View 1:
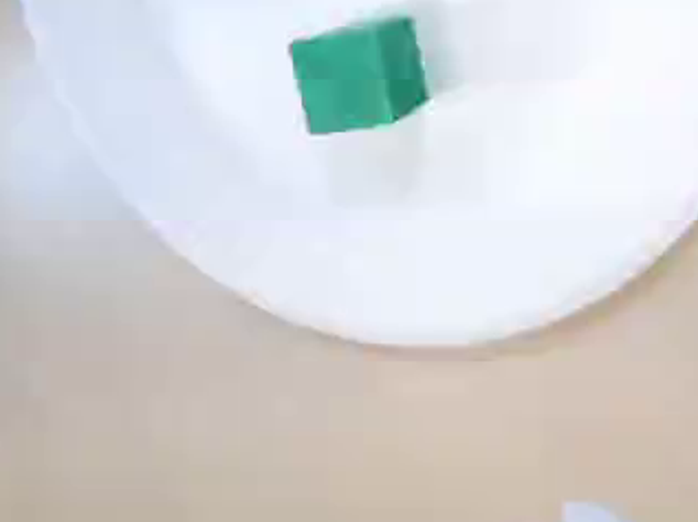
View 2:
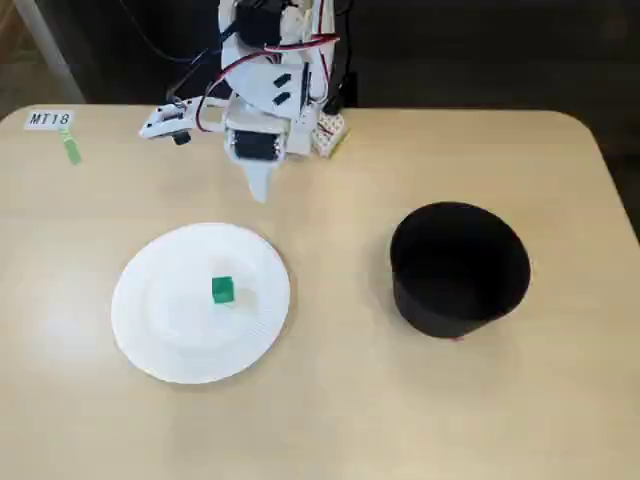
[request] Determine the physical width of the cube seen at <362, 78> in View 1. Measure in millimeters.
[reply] 31
